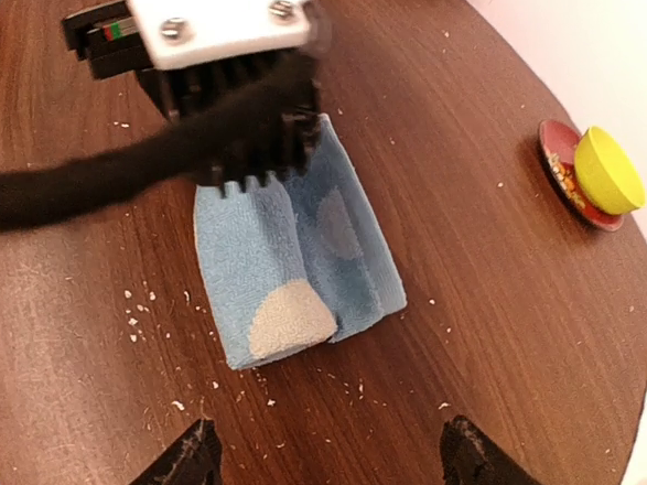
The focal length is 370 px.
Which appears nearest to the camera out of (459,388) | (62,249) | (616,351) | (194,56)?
(194,56)

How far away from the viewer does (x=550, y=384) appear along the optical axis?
9.24 inches

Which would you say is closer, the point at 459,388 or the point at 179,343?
the point at 179,343

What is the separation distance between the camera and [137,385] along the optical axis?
15.7 cm

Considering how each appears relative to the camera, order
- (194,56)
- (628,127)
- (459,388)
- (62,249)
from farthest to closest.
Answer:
(628,127), (459,388), (62,249), (194,56)

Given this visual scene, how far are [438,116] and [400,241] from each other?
154mm

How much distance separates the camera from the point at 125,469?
13.6cm

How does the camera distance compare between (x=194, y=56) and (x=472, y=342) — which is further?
(x=472, y=342)

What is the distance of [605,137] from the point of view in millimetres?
353

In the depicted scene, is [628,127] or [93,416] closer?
[93,416]

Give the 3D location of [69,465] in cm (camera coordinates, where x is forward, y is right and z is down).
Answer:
(12.6, -12.0, 10.6)

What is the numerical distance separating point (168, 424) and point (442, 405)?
154 mm

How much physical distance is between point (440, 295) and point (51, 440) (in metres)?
0.241

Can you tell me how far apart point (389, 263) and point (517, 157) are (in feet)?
0.822

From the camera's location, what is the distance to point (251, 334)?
140mm

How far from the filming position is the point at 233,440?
0.160 meters

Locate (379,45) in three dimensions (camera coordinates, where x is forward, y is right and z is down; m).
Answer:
(0.353, 0.059, -0.207)

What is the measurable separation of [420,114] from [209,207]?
23.0 cm

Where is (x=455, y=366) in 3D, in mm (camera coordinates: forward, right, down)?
(217, 83, 78)

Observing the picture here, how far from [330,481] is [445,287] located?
143mm

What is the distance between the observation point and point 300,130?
8.0 cm

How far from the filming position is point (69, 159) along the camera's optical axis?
0.193 meters

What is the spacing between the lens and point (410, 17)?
0.417m
